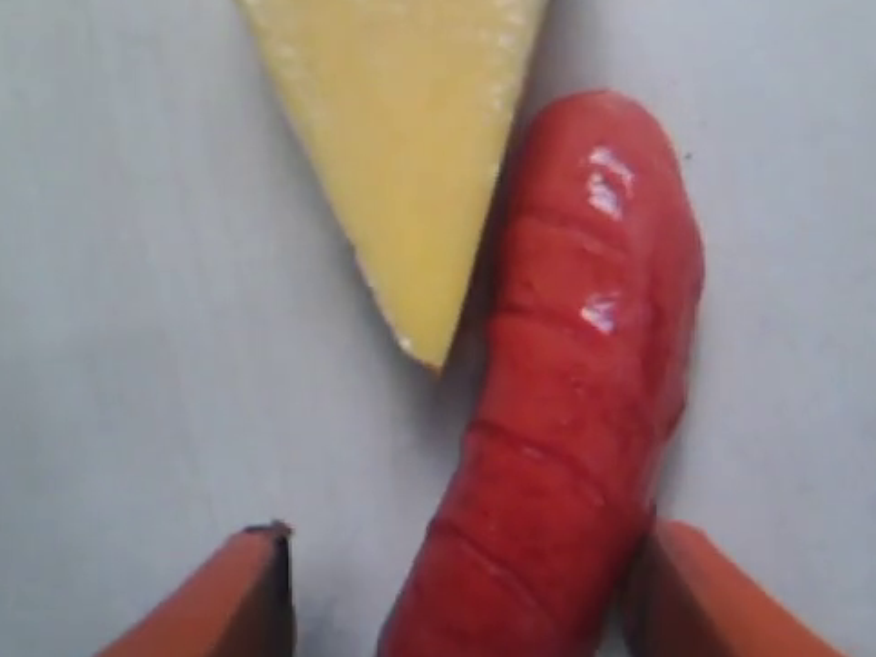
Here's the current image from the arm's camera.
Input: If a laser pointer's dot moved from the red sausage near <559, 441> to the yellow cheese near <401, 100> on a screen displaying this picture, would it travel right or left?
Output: Left.
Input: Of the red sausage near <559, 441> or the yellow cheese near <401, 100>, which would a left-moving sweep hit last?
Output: The yellow cheese.
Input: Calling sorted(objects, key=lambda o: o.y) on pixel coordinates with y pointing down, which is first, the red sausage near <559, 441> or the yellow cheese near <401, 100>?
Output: The yellow cheese.
